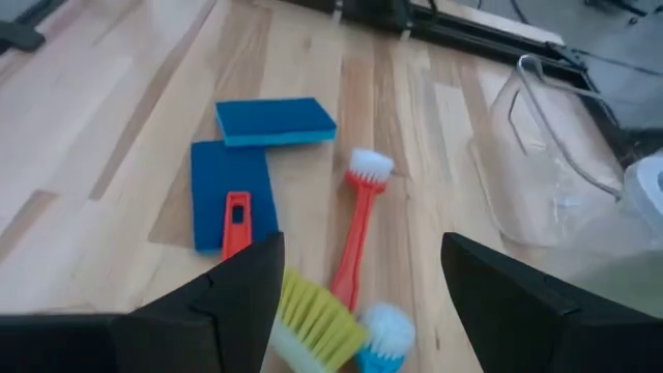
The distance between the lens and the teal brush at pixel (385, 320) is 22.3 centimetres.
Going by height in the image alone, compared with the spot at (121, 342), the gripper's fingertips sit higher.
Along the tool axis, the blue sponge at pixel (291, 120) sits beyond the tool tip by 23.2 centimetres.
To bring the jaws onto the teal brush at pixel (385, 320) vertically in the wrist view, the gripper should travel 10.4 centimetres down.
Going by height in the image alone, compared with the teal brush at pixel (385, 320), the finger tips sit higher.
